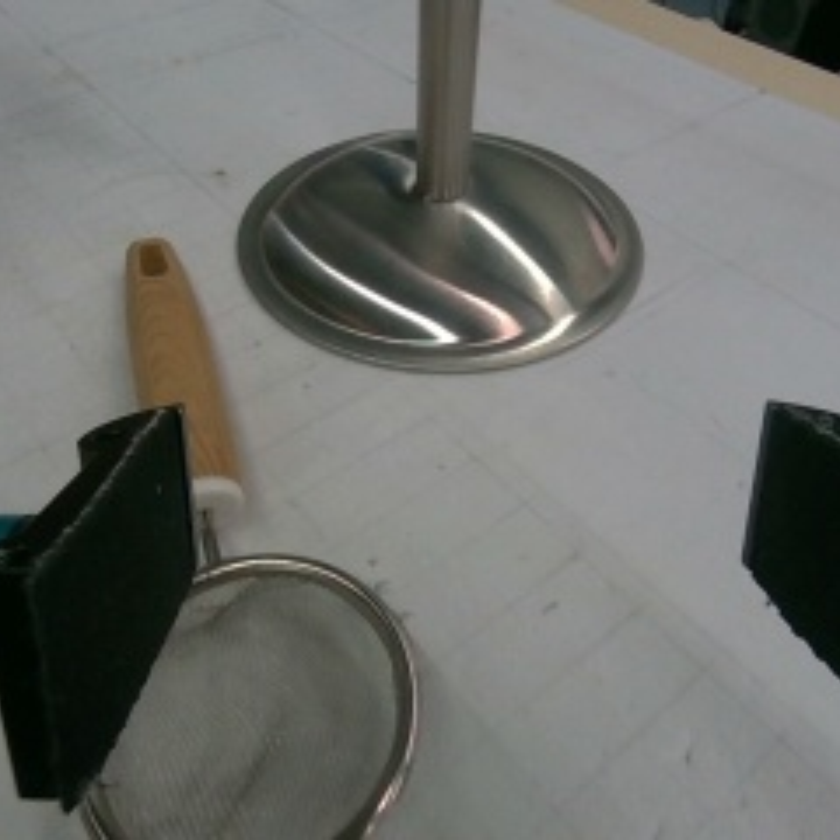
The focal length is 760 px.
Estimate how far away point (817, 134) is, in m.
0.331
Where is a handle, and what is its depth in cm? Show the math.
Pixel: (176, 379)
Edge pixels: (136, 391), (214, 371)
Size in the image = √((214 − 136)² + (391 − 371)²) = 81 px
Physical size ≈ 2.2 cm
Distance = focal length × physical size / size in the image = 760 × 2.2 / 81 = 20.6 cm
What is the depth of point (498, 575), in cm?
18.8
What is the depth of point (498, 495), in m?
0.204
